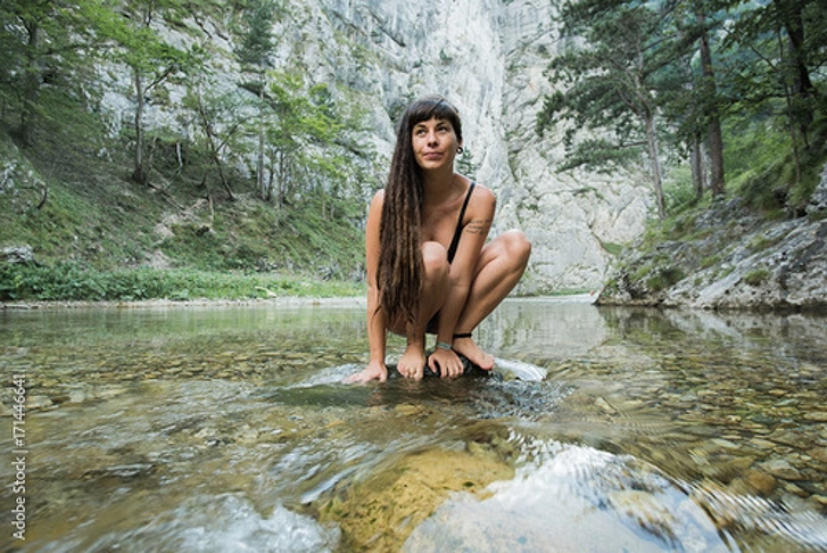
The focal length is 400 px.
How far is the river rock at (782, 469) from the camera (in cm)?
78.2
